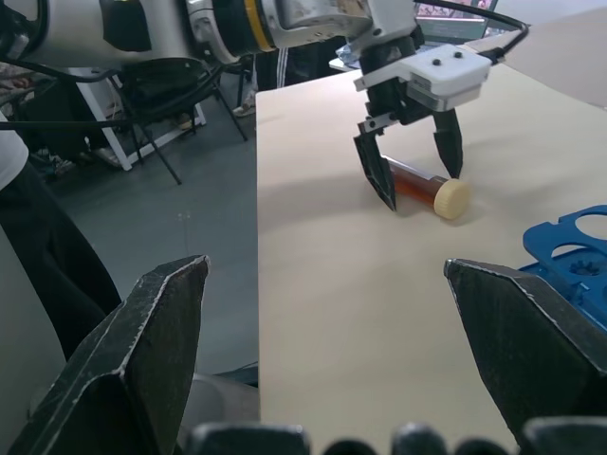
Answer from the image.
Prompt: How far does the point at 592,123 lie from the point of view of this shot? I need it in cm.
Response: 39.3 centimetres or so.

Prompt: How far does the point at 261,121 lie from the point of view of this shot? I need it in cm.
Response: 59.1 centimetres or so.

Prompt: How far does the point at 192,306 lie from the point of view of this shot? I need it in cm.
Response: 8.7 centimetres or so.

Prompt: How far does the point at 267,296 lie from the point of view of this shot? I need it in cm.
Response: 30.7 centimetres or so.

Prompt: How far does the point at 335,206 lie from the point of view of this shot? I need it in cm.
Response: 37.6 centimetres or so.

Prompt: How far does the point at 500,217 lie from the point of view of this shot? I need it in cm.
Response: 31.6 centimetres or so.

